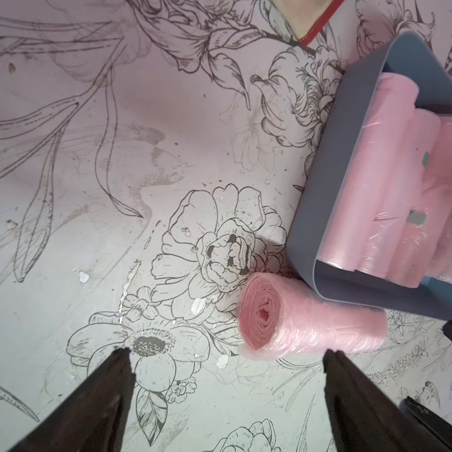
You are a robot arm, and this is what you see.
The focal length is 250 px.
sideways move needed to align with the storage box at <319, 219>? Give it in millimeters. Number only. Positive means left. -63
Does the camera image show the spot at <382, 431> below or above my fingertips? below
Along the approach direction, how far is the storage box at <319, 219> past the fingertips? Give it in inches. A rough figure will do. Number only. 4
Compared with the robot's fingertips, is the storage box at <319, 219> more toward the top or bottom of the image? top
